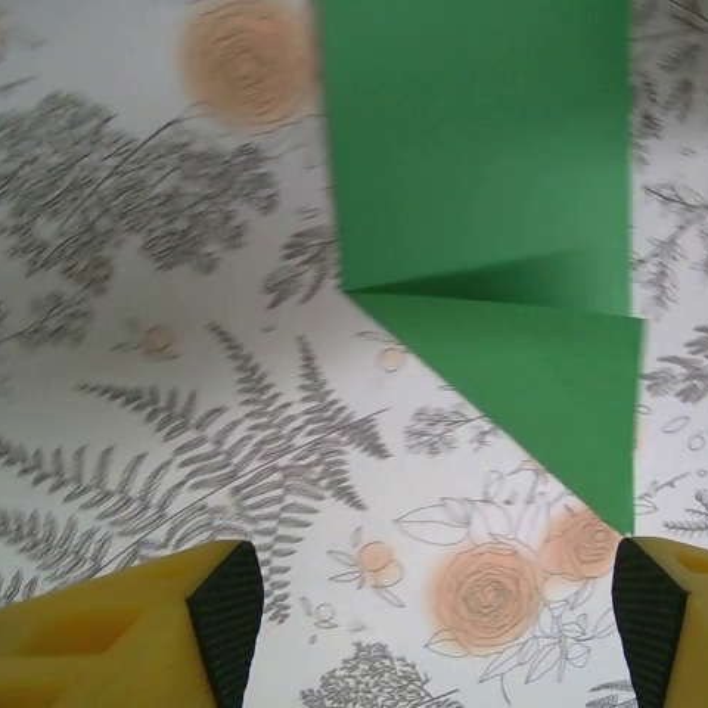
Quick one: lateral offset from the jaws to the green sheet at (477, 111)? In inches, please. right 0.6 inches
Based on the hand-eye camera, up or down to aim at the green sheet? up
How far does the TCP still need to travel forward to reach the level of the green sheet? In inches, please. about 5.6 inches
